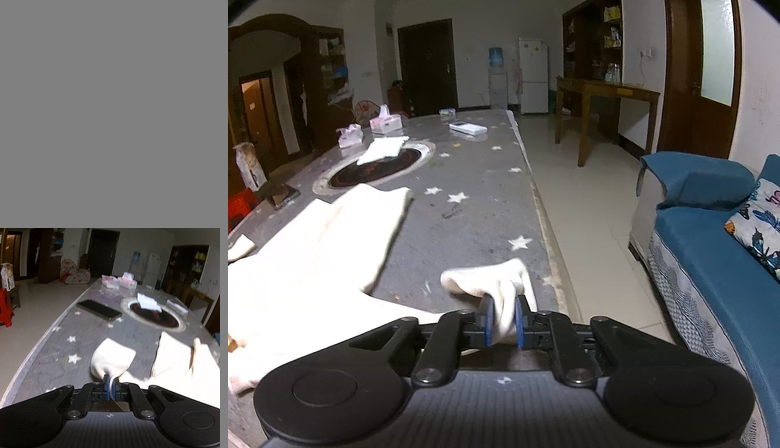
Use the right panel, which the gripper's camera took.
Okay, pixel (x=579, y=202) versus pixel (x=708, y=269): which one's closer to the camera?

Pixel (x=708, y=269).

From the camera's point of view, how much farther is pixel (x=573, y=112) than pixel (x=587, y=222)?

2.458 metres.

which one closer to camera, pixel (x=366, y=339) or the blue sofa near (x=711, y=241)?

Pixel (x=366, y=339).

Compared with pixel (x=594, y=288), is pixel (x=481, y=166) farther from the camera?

No.

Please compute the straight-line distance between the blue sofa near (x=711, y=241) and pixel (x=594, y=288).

0.542 metres.

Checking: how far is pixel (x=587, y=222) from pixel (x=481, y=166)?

1.147 metres.

